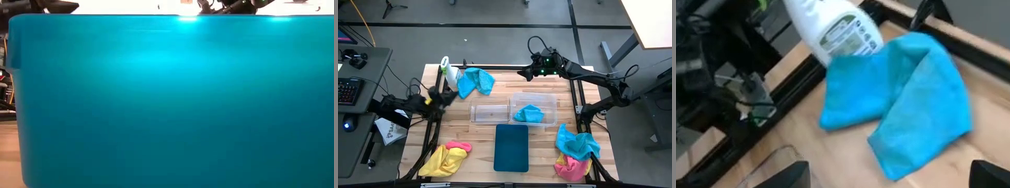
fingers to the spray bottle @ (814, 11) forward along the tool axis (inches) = 16
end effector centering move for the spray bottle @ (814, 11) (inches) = 3 to the left, 2 up
